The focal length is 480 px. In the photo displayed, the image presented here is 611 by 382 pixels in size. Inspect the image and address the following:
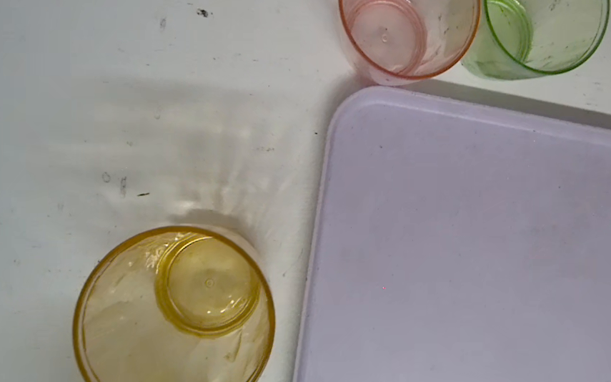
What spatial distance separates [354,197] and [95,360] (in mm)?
159

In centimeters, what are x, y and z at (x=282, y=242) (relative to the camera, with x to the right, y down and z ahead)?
(-1.2, 3.0, 31.6)

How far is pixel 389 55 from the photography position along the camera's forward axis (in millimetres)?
310

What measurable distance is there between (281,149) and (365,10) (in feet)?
0.329

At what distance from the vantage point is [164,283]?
1.032ft

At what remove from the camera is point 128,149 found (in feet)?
1.025

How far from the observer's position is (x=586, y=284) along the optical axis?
1.043 ft

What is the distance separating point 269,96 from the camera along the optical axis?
31.2 centimetres

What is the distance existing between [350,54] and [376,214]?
0.317ft

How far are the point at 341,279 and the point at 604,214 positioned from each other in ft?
0.632

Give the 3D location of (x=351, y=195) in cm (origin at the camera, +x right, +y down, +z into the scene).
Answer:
(3.2, 0.2, 31.2)

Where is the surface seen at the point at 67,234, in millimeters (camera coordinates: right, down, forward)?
(-136, 23, 314)

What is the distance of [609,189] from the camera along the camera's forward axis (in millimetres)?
315

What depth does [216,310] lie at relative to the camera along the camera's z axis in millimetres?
316

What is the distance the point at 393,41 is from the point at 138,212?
188 millimetres

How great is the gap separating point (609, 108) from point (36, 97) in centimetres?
37.2

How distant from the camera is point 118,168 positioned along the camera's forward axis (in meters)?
0.313

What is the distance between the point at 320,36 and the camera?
0.310 meters
